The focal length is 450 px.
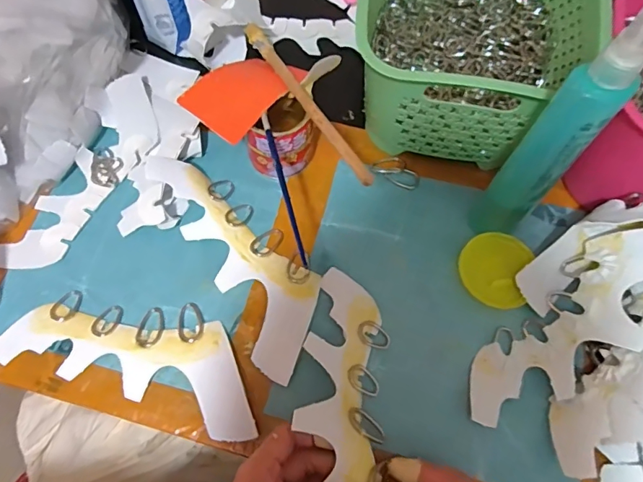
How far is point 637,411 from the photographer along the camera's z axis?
0.32 meters

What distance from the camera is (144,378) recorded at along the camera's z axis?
0.36 meters

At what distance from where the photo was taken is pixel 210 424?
1.131ft

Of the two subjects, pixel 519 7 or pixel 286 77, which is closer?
pixel 286 77

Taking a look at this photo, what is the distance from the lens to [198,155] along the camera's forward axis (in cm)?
44.5

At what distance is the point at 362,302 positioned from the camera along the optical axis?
38.1 centimetres

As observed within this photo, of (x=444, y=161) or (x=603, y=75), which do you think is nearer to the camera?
(x=603, y=75)

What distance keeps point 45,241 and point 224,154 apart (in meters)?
0.19

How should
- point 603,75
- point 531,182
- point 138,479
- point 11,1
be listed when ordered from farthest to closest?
point 138,479
point 11,1
point 531,182
point 603,75

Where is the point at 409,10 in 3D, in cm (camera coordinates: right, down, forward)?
(9.3, -24.5, 48.8)

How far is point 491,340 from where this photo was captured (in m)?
0.38

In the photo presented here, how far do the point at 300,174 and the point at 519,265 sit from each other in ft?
0.70

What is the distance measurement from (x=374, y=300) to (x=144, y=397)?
0.20m

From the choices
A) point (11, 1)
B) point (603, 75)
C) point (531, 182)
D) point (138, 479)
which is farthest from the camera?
point (138, 479)

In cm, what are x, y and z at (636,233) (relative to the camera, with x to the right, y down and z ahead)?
(23.7, -0.6, 35.7)

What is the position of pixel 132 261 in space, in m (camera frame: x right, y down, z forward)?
(-0.174, 0.019, 0.406)

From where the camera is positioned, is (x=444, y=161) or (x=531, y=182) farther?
(x=444, y=161)

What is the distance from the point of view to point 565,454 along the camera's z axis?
1.077ft

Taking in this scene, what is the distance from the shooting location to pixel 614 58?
253 millimetres

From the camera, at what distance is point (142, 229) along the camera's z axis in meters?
0.41

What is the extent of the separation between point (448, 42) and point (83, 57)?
0.35m

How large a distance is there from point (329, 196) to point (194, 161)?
13.9cm

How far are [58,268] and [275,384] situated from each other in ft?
0.73
